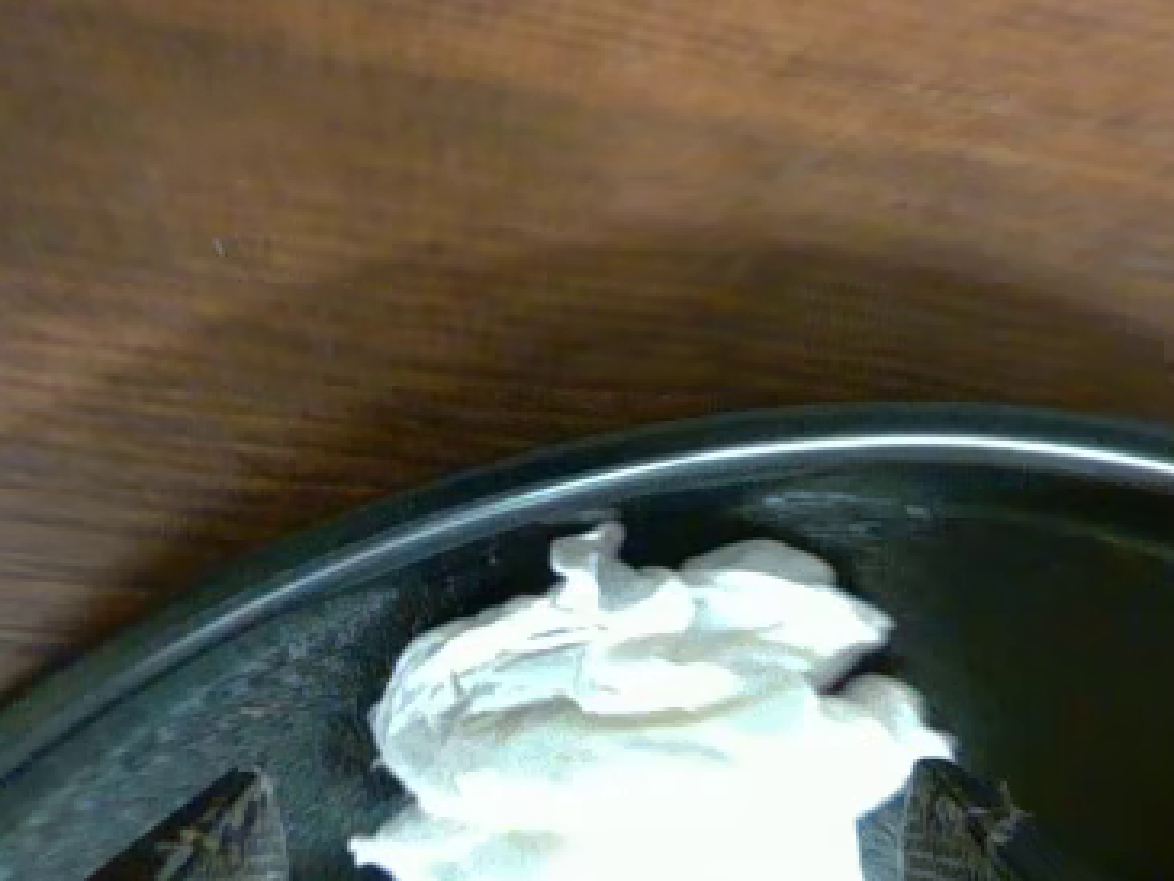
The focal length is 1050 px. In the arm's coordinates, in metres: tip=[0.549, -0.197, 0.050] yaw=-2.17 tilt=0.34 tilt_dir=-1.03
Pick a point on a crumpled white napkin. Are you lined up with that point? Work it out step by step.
Crumpled white napkin: pixel (648, 757)
Going straight down, the gripper lands at: (556, 698)
Error right in the picture ≈ 0.010 m
Error up in the picture ≈ -0.006 m
Picture right, in the arm's axes = (cos(yaw), sin(yaw)) = (cos(-2.17), sin(-2.17)) = (-0.564, -0.826)
Picture up, in the arm's axes = (-sin(yaw), cos(yaw)) = (0.826, -0.564)
Move = error right × picture right + error up × picture up = 0.010 × (-0.564, -0.826) + (-0.006) × (0.826, -0.564) = (-0.011, -0.005) m
Goal = tip + move = (0.549, -0.197) + (-0.011, -0.005) = (0.538, -0.202) m
Length of the move = √((-0.011)² + (-0.005)²) = 0.012 m
Lined up (within 0.02 m)? 0.012 < 0.02, so yes
